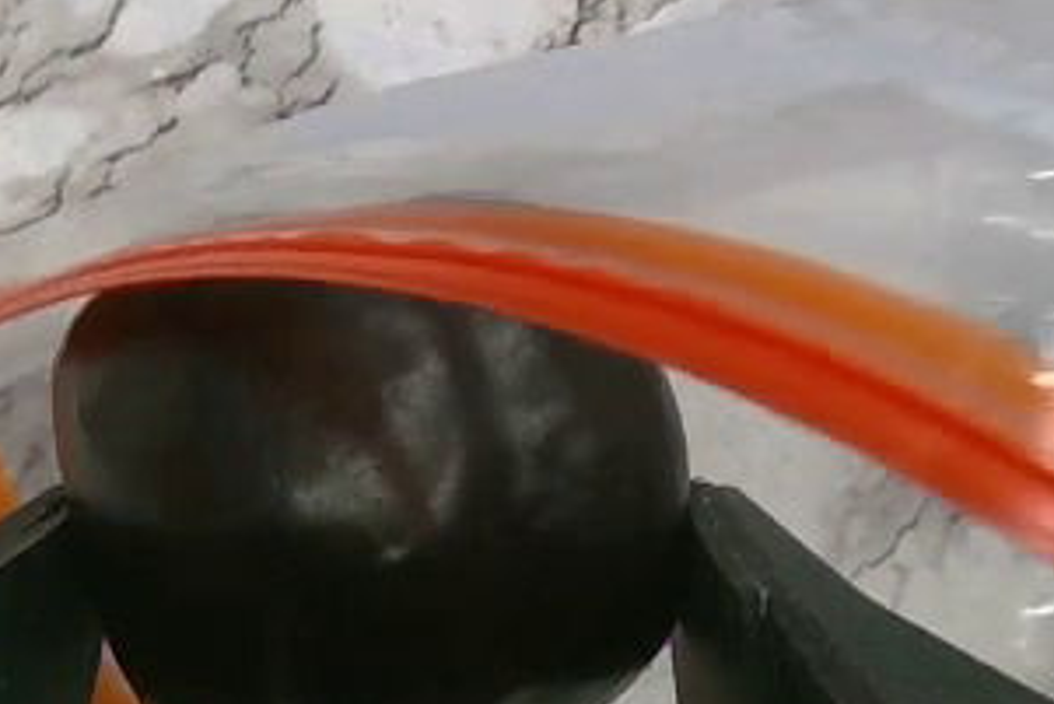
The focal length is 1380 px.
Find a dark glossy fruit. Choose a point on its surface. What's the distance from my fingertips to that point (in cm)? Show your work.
Where the fingertips would meet: pixel (383, 519), depth ≈ 14.9 cm
Dark glossy fruit: pixel (379, 523), depth ≈ 11.6 cm
Ahead = object depth - fingertip depth = 11.6 - 14.9 = -3.3 cm
Right of the fingertips ≈ 0.1 cm
Down from the fingertips ≈ -0.4 cm
Total distance = sqrt(ahead^2 + right^2 + down^2) = sqrt((-3.3)^2 + 0.1^2 + (-0.4)^2) = 3.3 cm
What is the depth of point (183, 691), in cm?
12.4
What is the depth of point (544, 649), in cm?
12.2
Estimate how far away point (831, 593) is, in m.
0.11
